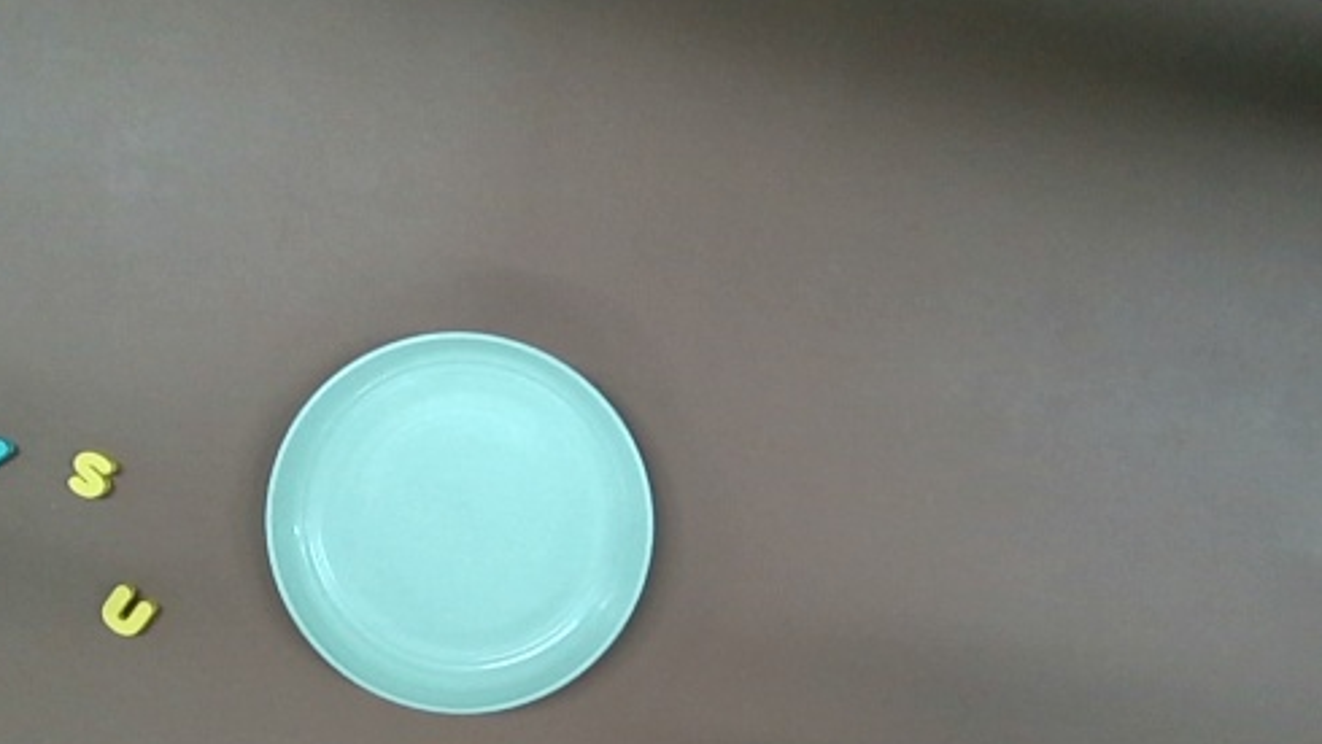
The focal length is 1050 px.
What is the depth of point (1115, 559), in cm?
56.2
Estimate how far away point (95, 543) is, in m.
0.56
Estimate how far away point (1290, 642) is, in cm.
56.7
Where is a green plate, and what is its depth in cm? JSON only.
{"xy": [457, 513], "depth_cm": 55.5}
